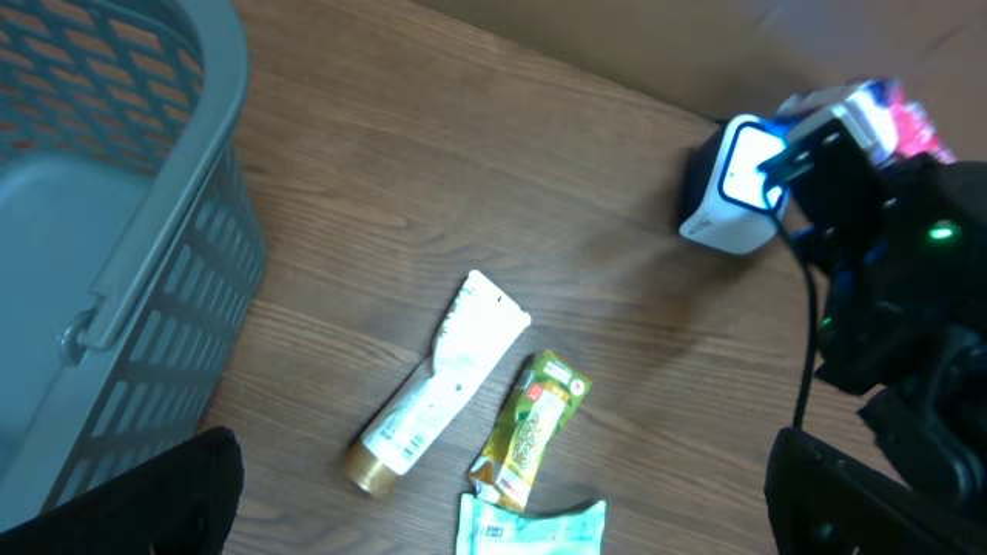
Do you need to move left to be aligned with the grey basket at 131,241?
Yes
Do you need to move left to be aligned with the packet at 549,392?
No
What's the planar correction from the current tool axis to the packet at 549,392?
To line the gripper up with the packet at 549,392 in its own frame, it should move 4.7 cm right and 21.1 cm down.
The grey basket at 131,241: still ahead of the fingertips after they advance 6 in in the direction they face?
No
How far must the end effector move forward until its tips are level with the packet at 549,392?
The fingertips would come level with the packet at 549,392 after a forward move of 28.1 cm.
